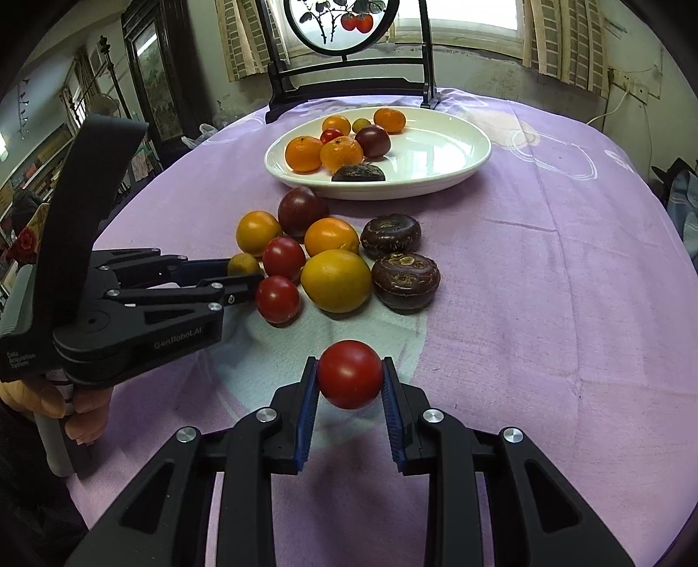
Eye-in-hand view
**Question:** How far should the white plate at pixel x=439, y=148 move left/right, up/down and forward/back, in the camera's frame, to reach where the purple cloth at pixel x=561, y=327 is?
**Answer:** right by 3 centimetres, down by 20 centimetres, back by 14 centimetres

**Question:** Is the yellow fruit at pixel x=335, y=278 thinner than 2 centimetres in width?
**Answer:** no

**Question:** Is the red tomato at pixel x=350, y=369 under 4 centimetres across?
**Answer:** yes

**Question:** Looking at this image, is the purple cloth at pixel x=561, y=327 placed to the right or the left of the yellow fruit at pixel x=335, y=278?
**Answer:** right

